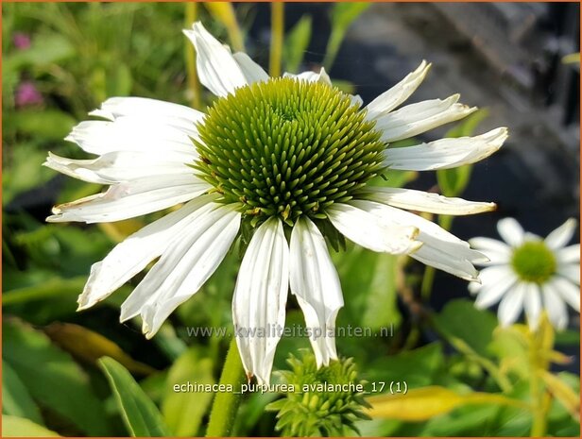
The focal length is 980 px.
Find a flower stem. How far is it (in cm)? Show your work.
Position in the image: (227, 397)
Edges: (218, 436), (235, 338)
Size in pixels = sqrt((235 - 218)^2 + (436 - 338)^2) = 99 px
True size: about 2.0 cm
Depth = focal length * true size / size in pixels = 980 * 2.0 / 99 = 19.8 cm
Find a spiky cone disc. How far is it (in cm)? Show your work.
Position in the image: (287, 149)
Edges: (196, 147), (384, 149)
Size in pixels = sqrt((384 - 196)^2 + (149 - 147)^2) = 188 px
True size: about 3.7 cm
Depth = focal length * true size / size in pixels = 980 * 3.7 / 188 = 19.3 cm
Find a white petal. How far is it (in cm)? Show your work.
Position in the image: (261, 298)
Edges: (257, 379), (270, 219)
Size in pixels = sqrt((270 - 257)^2 + (379 - 219)^2) = 161 px
True size: about 2.9 cm
Depth = focal length * true size / size in pixels = 980 * 2.9 / 161 = 17.7 cm
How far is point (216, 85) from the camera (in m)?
0.213
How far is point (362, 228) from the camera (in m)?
0.177
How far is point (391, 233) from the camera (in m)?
0.173
